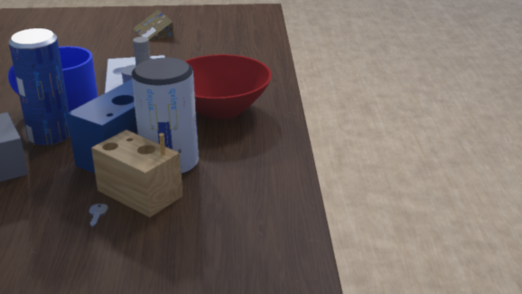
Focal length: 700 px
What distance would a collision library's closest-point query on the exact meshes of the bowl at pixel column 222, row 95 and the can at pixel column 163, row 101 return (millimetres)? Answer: 47
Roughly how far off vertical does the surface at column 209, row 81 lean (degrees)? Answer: 41
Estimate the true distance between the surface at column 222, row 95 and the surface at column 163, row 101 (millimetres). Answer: 230
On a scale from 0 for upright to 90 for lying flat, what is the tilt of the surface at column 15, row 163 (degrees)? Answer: 0
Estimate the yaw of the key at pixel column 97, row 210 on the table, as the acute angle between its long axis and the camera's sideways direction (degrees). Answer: 88
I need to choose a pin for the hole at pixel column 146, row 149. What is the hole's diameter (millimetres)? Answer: 20
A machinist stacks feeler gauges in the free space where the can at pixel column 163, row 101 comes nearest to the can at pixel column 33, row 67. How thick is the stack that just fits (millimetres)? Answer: 109
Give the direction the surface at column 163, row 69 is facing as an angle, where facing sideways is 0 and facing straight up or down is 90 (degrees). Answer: 90
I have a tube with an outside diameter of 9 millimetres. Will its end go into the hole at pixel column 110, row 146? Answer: yes
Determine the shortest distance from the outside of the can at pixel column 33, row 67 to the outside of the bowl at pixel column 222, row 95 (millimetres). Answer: 126
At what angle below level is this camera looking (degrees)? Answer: 31
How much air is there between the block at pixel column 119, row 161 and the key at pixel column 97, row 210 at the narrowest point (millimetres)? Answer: 15
